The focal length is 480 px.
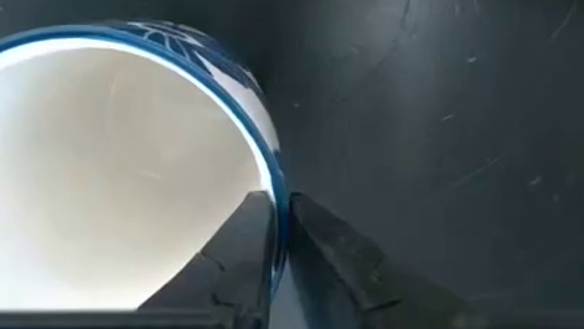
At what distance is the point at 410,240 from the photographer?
22.6 cm

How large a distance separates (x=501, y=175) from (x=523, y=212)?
0.068ft

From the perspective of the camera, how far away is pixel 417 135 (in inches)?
8.24

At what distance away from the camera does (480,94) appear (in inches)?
8.04

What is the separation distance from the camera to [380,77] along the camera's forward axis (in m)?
0.20

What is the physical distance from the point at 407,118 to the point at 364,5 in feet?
0.17

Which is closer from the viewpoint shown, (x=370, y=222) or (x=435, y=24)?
(x=435, y=24)

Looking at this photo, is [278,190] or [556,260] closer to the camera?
[278,190]

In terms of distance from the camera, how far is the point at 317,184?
21.5cm

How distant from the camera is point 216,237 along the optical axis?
8.0 centimetres

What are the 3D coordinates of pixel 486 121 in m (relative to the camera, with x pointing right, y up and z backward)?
(0.081, 0.019, -0.208)

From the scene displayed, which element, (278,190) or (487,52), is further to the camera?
(487,52)

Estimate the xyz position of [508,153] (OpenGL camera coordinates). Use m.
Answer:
(0.091, 0.005, -0.214)

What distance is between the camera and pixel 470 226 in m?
0.23

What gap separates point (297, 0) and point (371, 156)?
0.242 ft

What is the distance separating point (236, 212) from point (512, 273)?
183 mm

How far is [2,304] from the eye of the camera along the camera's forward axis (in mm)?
114
